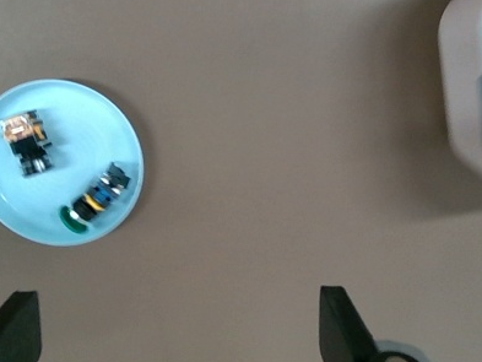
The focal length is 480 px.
Would the hand remain short of the blue plate at [47, 206] following a 20 centimetres forward move along its axis?
Yes.
Looking down the gripper's axis, how far ahead of the tips is the switch at [102, 194]? Use cm.
33.1
right shift needed to reach the blue plate at [47, 206]?
No.
